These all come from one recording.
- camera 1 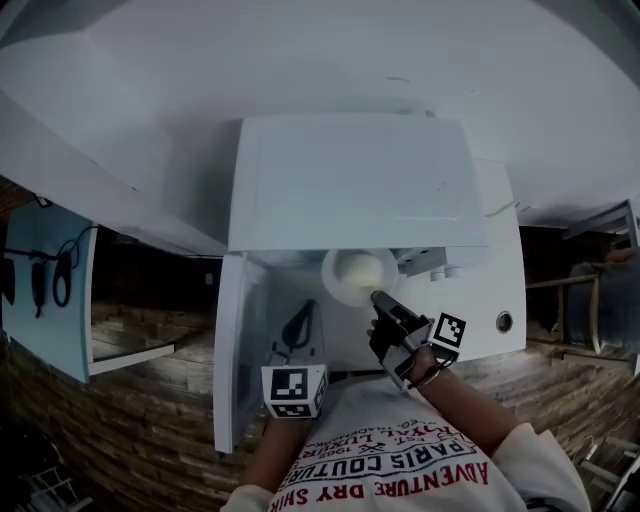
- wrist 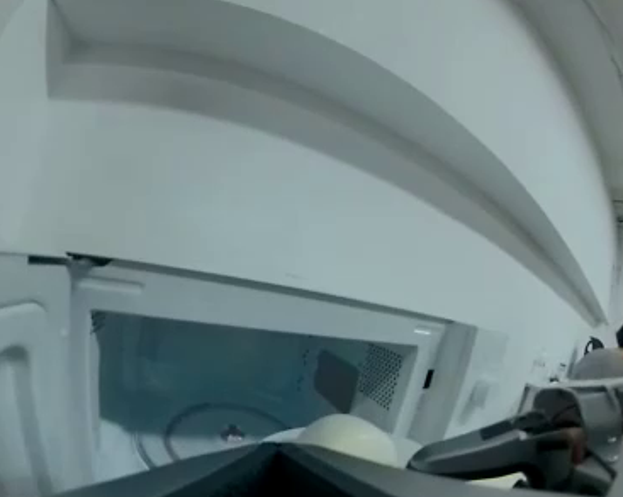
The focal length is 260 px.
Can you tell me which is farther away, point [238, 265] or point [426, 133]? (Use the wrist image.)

Point [426, 133], by depth.

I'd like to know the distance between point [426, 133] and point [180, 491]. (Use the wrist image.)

About 799 mm apart.

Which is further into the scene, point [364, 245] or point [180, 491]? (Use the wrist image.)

I'd go with point [364, 245].

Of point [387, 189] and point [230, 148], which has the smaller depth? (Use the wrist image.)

That's point [230, 148].

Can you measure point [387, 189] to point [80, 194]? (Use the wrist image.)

My estimate is 669 mm.

